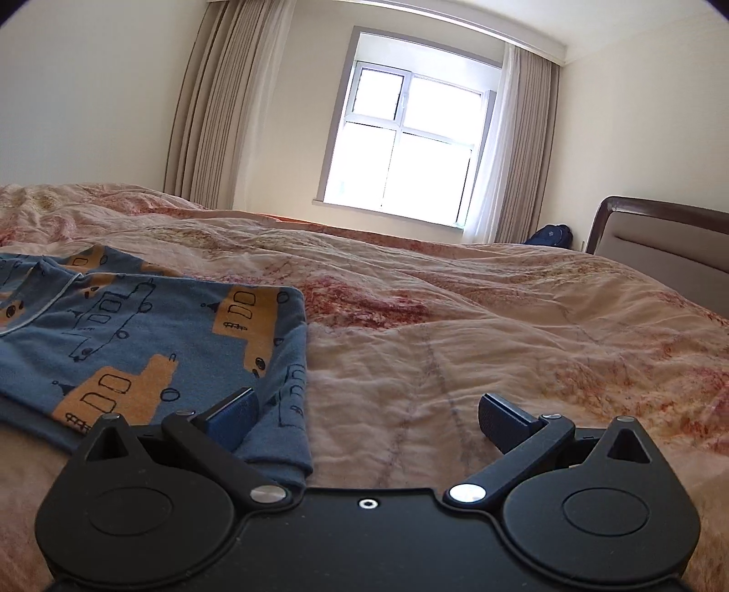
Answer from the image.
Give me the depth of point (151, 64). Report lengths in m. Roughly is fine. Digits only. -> 1.6
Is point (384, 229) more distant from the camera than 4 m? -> No.
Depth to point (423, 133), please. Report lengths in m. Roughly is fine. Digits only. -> 3.1
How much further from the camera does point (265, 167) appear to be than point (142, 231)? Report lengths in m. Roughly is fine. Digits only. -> 2.1
